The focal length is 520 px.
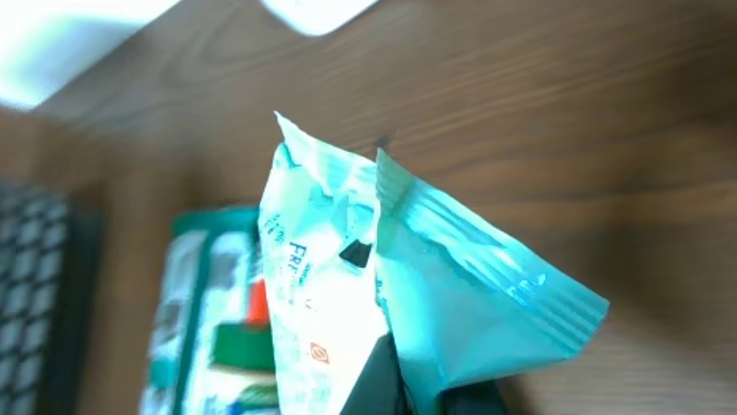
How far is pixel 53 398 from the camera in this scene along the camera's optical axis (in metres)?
0.576

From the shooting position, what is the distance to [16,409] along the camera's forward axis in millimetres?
549

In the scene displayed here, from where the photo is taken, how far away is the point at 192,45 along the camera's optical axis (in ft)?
1.916

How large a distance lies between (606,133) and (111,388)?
20.86 inches

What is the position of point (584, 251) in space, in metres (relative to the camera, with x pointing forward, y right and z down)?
(0.246, 0.107, 0.022)

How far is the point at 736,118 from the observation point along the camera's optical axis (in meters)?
0.209

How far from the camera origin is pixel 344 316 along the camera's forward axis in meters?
0.117

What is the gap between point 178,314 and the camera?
1.496ft

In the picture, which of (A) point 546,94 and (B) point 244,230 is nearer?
(A) point 546,94

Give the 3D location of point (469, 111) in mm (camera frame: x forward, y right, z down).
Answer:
(309, 62, -59)

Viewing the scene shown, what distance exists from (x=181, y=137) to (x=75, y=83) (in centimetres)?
39.8

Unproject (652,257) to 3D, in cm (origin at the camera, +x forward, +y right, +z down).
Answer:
(22.4, 13.0, 2.3)

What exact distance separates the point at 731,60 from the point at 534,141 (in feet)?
0.324

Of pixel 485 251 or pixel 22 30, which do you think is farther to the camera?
pixel 22 30

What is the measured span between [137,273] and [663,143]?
51.4cm

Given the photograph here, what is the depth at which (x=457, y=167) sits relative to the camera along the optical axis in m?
0.308

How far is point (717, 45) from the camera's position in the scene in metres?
0.219

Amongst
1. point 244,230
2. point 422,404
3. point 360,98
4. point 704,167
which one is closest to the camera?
point 422,404

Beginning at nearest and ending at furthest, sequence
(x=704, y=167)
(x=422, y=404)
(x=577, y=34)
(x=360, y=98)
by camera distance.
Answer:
(x=422, y=404)
(x=704, y=167)
(x=577, y=34)
(x=360, y=98)

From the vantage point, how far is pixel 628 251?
23.1 centimetres

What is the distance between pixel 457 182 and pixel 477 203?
0.020 m

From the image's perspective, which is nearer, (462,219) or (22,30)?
(462,219)

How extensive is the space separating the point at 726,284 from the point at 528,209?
0.098 m
